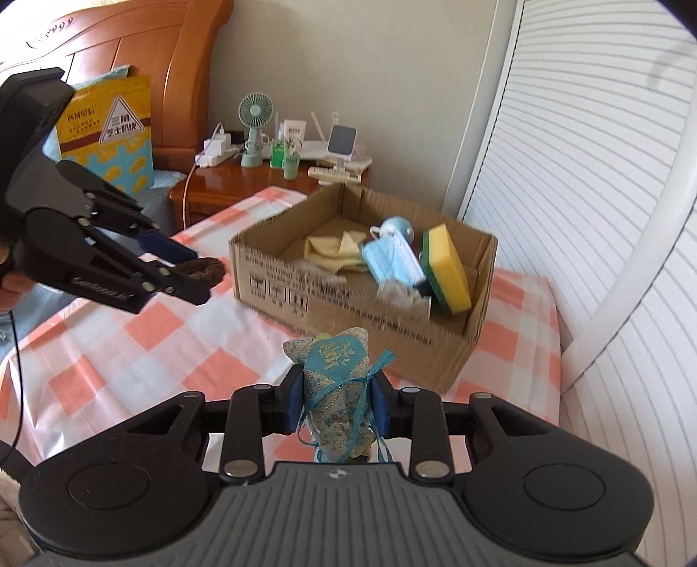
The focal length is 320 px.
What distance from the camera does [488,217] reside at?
2.637 feet

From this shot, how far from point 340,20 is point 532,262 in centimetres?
86.3

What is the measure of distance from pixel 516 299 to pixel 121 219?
491mm

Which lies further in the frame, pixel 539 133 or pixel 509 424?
pixel 539 133

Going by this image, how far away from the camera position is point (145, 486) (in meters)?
0.044

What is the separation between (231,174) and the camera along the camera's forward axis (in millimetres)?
780

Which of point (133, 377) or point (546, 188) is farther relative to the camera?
point (546, 188)

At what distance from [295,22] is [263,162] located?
0.479 m

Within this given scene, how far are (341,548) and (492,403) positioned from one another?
6.2 centimetres

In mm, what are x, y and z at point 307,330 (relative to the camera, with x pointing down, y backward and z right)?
(31, -330, -30)

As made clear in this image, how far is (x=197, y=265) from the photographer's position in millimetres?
224

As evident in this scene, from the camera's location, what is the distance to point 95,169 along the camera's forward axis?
1.887 ft

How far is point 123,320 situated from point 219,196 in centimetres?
45.6

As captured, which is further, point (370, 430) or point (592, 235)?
point (592, 235)

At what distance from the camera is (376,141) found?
0.952 meters

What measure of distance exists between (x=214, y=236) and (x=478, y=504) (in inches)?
18.71

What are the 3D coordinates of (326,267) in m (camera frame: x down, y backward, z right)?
(-0.039, -0.382, -0.013)

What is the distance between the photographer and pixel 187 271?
21.7 cm

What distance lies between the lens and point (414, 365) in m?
0.287

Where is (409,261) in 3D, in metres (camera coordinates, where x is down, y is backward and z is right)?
(-0.044, -0.354, 0.080)

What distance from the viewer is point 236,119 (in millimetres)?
938

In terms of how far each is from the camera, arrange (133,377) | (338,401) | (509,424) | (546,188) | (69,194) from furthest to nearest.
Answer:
(546,188) → (133,377) → (69,194) → (338,401) → (509,424)

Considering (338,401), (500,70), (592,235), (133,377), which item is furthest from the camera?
(500,70)
